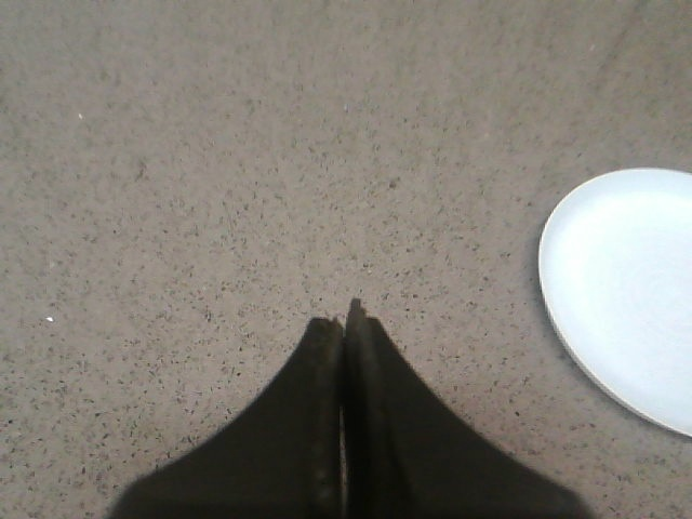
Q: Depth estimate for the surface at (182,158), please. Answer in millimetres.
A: About 396 millimeters
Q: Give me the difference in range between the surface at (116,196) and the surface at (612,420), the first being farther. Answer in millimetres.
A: About 76 millimeters
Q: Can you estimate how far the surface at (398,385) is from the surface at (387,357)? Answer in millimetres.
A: About 11 millimeters
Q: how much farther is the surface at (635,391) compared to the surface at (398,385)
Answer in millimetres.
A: About 211 millimeters
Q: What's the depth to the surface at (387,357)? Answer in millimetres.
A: About 100 millimeters
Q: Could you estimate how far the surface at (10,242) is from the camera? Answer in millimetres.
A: About 350 millimeters
